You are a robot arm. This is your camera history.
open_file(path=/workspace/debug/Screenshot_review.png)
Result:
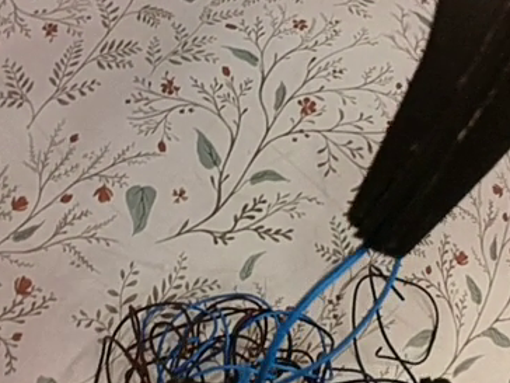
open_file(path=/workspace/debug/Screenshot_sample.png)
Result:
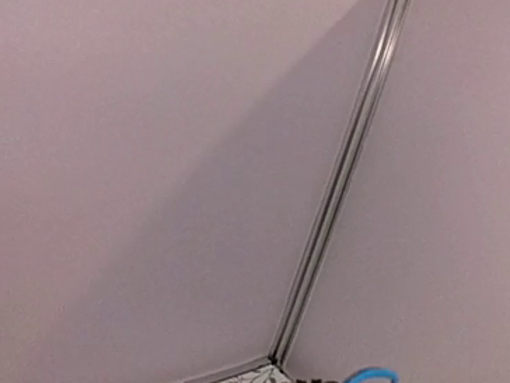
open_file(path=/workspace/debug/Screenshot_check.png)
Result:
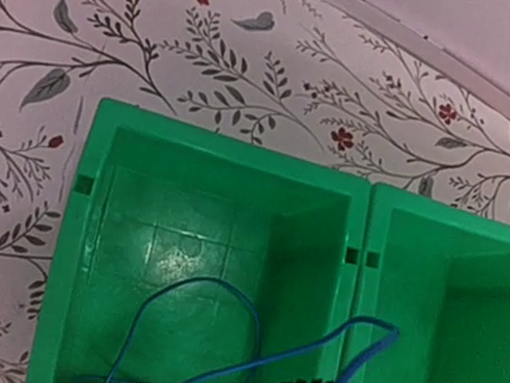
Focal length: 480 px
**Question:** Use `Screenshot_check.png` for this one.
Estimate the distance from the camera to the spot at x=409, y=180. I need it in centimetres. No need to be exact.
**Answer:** 31 cm

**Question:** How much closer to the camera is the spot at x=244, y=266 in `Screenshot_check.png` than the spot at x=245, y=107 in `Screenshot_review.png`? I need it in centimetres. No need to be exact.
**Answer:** 9 cm

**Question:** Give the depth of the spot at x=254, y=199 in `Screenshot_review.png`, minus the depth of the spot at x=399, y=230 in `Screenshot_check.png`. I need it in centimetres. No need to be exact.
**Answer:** 8 cm

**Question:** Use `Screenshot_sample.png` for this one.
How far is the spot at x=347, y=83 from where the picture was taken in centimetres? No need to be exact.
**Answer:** 85 cm

